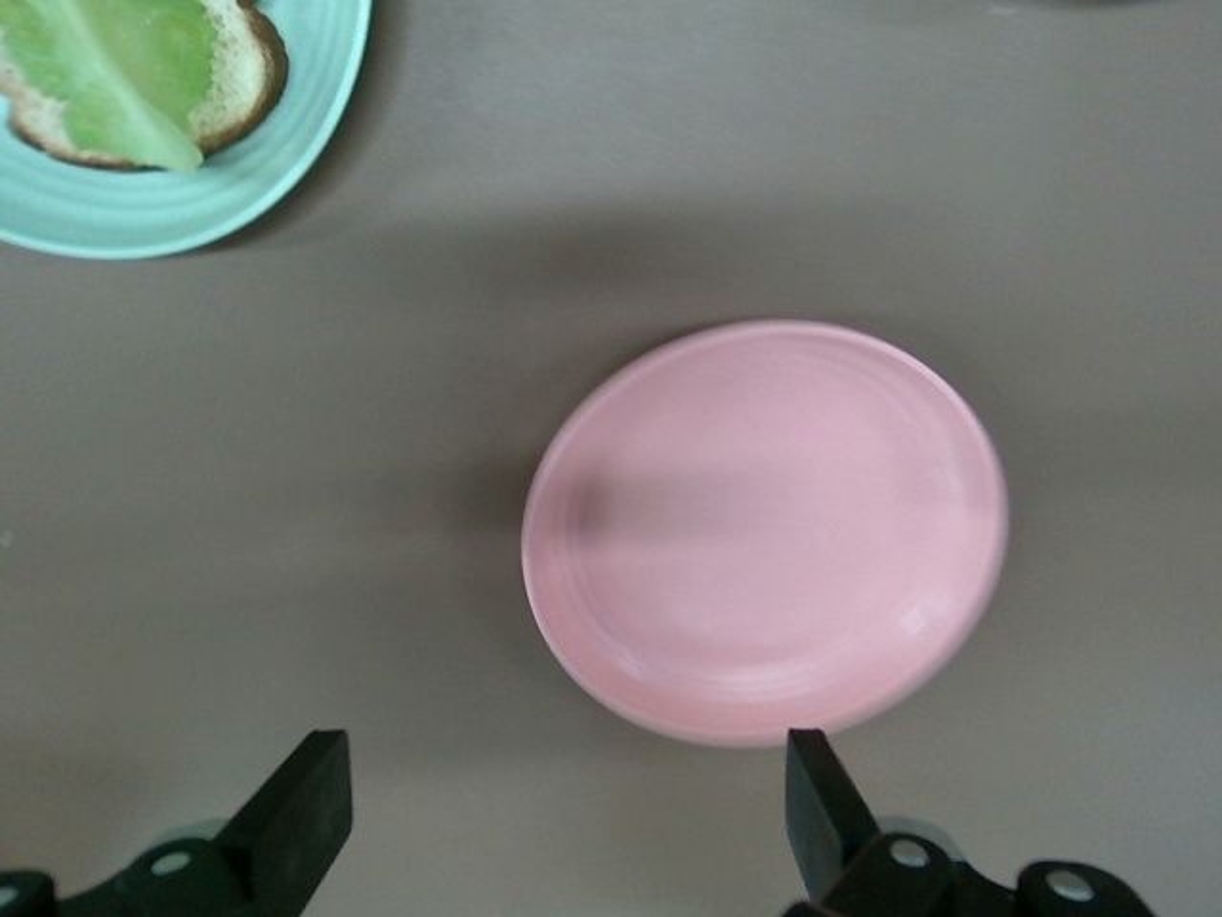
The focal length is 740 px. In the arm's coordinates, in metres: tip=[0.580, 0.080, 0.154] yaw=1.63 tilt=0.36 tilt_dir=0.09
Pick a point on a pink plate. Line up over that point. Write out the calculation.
Pink plate: pixel (766, 524)
Going straight down, the gripper lands at: (584, 461)
Gap right in the picture ≈ 0.079 m
Gap up in the picture ≈ -0.039 m
Picture right, in the arm's axes = (cos(yaw), sin(yaw)) = (cos(1.63), sin(1.63)) = (-0.059, 0.998)
Picture up, in the arm's axes = (-sin(yaw), cos(yaw)) = (-0.998, -0.059)
Move = gap right × picture right + gap up × picture up = 0.079 × (-0.059, 0.998) + (-0.039) × (-0.998, -0.059) = (0.034, 0.081) m
Target = tip + move = (0.580, 0.080) + (0.034, 0.081) = (0.614, 0.161) m
Length of the move = √(0.034² + 0.081²) = 0.088 m
Lined up already (within 0.02 m)? 0.088 ≥ 0.02, so no
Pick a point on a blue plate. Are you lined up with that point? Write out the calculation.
Blue plate: pixel (62, 209)
Going straight down, the gripper lands at: (584, 461)
Gap right in the picture ≈ -0.180 m
Gap up in the picture ≈ 0.102 m
Picture right, in the arm's axes = (cos(yaw), sin(yaw)) = (cos(1.63), sin(1.63)) = (-0.059, 0.998)
Picture up, in the arm's axes = (-sin(yaw), cos(yaw)) = (-0.998, -0.059)
Move = gap right × picture right + gap up × picture up = -0.180 × (-0.059, 0.998) + 0.102 × (-0.998, -0.059) = (-0.091, -0.186) m
Target = tip + move = (0.580, 0.080) + (-0.091, -0.186) = (0.489, -0.106) m
Length of the move = √((-0.091)² + (-0.186)²) = 0.207 m
Lined up (within 0.02 m)? 0.207 ≥ 0.02, so no
